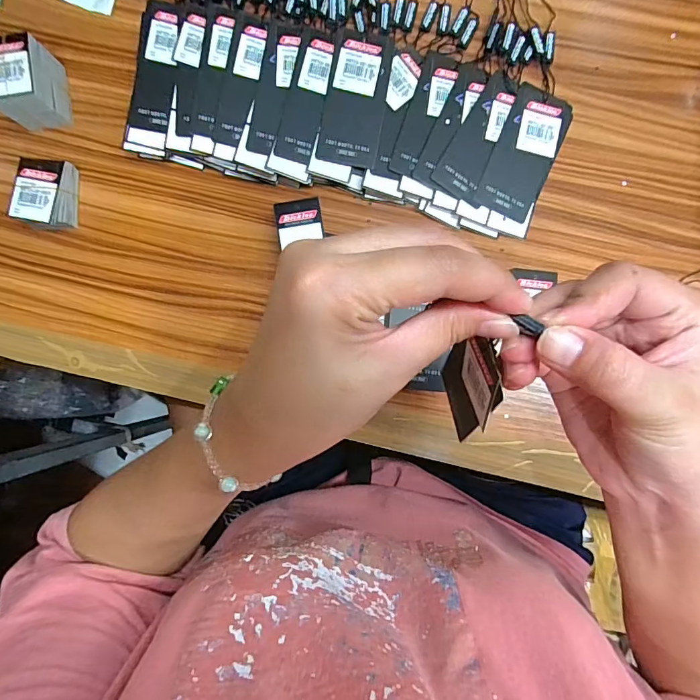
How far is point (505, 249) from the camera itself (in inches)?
14.52

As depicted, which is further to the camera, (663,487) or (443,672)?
(443,672)

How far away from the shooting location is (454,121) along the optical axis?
1.180ft

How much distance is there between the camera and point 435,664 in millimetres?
207

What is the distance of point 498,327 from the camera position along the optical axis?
0.153m

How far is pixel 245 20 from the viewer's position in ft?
1.173

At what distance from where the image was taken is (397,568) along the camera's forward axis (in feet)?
0.855

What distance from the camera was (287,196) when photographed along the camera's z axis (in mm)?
372

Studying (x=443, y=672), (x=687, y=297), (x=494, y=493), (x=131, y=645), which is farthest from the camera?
(x=494, y=493)

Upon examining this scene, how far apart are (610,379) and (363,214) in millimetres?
269

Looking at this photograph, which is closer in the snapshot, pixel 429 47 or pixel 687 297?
pixel 687 297

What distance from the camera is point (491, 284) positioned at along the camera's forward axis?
0.137 meters

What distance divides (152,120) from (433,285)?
13.28 inches

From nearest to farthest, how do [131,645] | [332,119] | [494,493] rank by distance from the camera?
[131,645]
[332,119]
[494,493]

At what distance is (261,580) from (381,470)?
23.3cm

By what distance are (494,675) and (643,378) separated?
0.491 feet

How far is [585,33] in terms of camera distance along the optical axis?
0.377 m

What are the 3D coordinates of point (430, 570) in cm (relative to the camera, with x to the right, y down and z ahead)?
(4.7, 12.8, 25.0)

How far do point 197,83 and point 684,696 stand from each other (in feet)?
1.762

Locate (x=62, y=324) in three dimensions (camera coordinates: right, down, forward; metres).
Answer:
(-0.246, -0.022, 0.368)

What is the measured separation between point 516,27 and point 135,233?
37.7 cm

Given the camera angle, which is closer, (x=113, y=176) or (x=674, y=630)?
(x=674, y=630)

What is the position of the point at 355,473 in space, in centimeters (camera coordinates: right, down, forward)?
(0.6, 12.8, 44.8)
